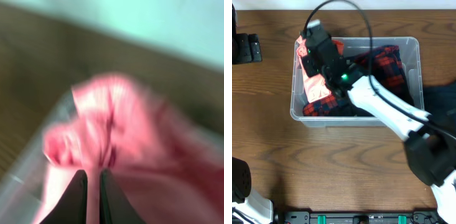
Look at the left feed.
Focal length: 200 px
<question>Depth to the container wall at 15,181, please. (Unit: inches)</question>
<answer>Approx. 9.9 in.</answer>
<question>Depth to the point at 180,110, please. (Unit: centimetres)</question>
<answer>Approx. 30.9 cm.</answer>
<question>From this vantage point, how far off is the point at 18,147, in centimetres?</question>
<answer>Approx. 27.4 cm.</answer>
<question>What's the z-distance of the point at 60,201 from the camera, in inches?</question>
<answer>Approx. 2.5 in.</answer>
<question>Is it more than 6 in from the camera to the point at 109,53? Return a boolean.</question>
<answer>True</answer>
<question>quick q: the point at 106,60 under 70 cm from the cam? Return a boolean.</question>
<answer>True</answer>
